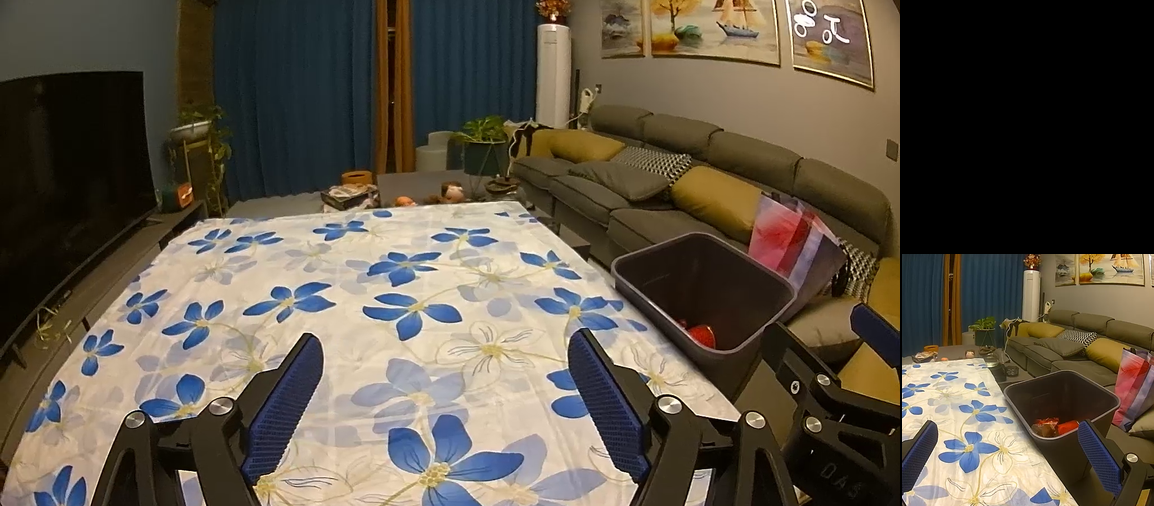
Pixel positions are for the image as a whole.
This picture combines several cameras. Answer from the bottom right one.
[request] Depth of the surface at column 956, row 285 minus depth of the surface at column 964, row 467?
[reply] My estimate is 2.45 meters.
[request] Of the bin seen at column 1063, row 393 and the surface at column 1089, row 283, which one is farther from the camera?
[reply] The surface at column 1089, row 283.
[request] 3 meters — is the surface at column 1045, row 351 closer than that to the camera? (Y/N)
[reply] Y
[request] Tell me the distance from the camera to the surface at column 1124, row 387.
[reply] 0.76 meters, roughly.
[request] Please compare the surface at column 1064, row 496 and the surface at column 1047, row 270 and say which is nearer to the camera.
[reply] That would be the surface at column 1064, row 496.
